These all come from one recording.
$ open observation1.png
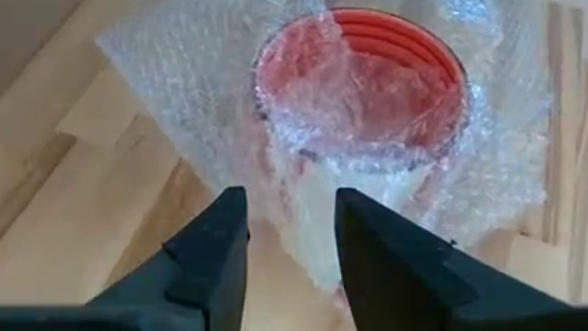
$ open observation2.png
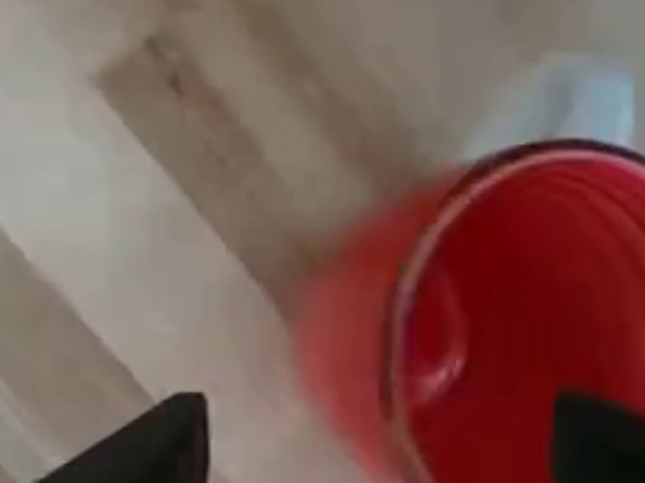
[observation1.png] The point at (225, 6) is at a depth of 14.0 inches.
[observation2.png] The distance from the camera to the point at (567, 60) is 10.9 inches.
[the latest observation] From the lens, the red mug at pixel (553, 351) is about 8.6 inches away.
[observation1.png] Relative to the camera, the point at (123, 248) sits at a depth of 10.2 inches.
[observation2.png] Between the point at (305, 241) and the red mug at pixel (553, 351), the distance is 3.1 inches.
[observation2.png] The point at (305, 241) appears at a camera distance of 9.6 inches.
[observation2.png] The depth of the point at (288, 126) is 9.7 inches.
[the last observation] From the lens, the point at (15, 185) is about 8.7 inches away.
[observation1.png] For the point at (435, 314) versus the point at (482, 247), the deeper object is the point at (482, 247).
